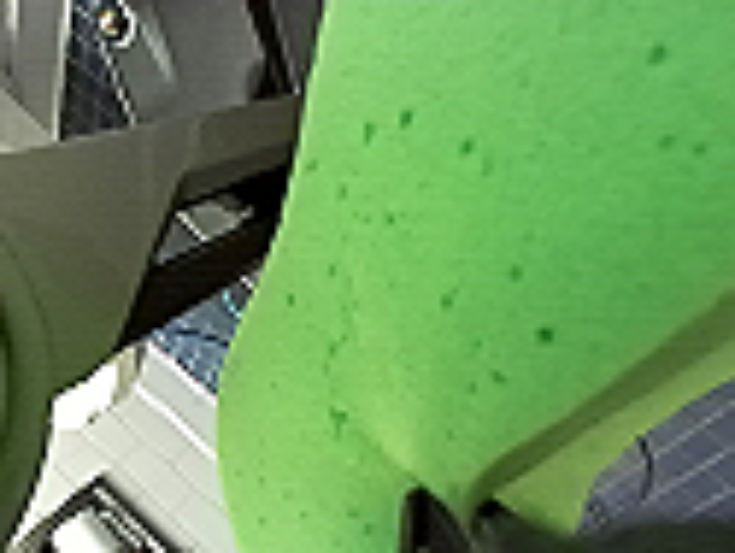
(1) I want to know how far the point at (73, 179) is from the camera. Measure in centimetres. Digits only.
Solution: 17.6
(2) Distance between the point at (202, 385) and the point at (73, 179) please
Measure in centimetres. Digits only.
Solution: 114.4
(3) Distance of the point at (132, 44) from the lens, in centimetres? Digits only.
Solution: 60.6
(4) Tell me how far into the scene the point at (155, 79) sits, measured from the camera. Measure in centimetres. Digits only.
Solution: 61.4
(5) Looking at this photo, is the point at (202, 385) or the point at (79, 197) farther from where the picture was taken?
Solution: point at (202, 385)
